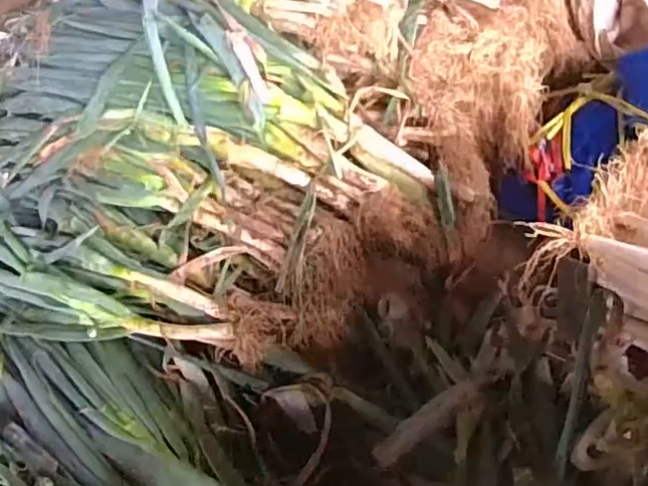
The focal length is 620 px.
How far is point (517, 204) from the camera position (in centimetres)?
113.5

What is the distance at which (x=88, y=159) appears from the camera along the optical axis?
1.08 meters

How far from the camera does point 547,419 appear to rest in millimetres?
789

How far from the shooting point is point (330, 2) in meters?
0.96

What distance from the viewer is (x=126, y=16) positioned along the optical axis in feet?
3.45

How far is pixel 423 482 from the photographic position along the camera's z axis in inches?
30.94

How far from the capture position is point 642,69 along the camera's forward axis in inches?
39.38

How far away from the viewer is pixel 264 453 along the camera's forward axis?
2.865 ft

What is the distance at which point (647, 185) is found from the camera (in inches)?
26.92
